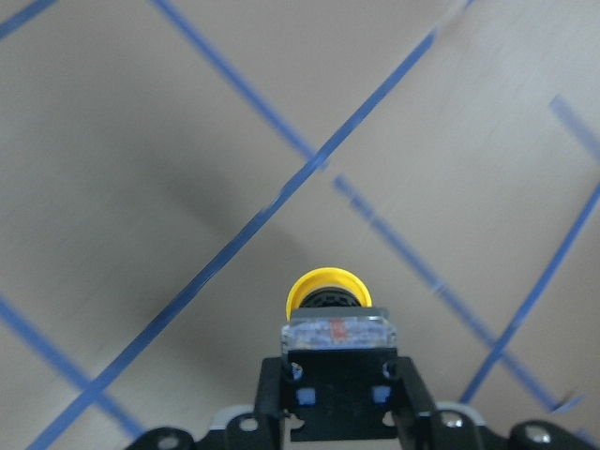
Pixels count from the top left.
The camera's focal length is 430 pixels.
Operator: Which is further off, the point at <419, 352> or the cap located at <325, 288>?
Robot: The point at <419, 352>, I'd say.
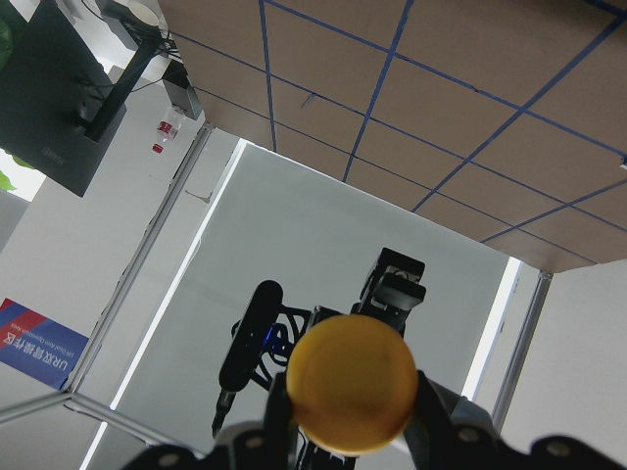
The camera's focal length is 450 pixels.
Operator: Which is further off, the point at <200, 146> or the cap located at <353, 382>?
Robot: The point at <200, 146>, I'd say.
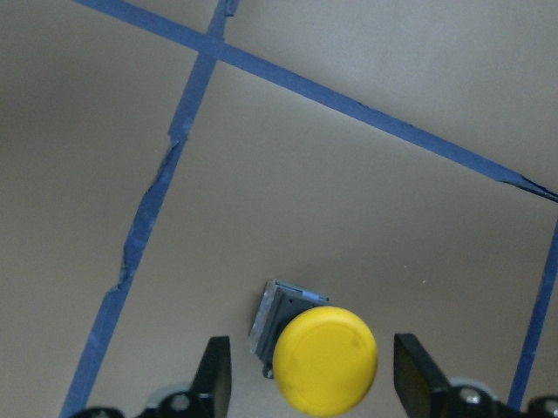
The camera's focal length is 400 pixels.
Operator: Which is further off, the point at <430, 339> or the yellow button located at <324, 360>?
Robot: The point at <430, 339>, I'd say.
